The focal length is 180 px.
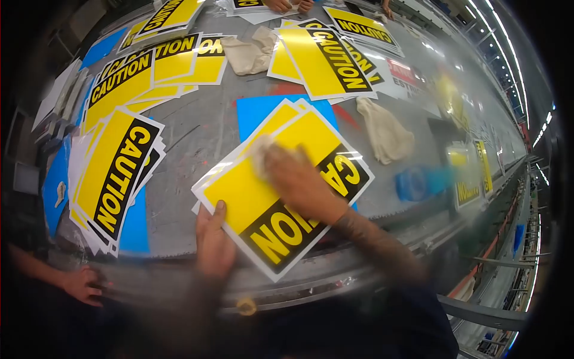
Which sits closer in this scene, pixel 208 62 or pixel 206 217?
pixel 206 217

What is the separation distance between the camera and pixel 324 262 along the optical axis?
380 millimetres

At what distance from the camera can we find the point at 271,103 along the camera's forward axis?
1.427 feet

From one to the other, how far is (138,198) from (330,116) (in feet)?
1.739

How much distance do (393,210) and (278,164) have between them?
337 millimetres

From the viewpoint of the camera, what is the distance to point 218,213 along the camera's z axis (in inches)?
12.96

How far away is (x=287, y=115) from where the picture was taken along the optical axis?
426mm

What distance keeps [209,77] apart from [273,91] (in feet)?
0.613

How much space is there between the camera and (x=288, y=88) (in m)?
0.446

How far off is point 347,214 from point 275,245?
0.515 feet

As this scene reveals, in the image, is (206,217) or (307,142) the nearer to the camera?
(206,217)

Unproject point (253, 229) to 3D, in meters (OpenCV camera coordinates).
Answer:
(-0.057, 0.097, 0.356)

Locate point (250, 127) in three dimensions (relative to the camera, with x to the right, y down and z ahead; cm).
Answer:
(-7.3, -12.6, 41.6)

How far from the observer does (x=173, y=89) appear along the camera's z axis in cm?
40.0

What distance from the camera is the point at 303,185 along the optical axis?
345 mm

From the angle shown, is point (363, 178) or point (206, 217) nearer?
point (206, 217)

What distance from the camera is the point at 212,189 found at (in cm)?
34.2

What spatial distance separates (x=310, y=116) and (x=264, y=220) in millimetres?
272

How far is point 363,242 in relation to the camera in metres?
0.321

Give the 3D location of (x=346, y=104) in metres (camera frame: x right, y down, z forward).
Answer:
(0.184, -0.217, 0.468)

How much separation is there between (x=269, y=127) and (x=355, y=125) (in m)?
0.237
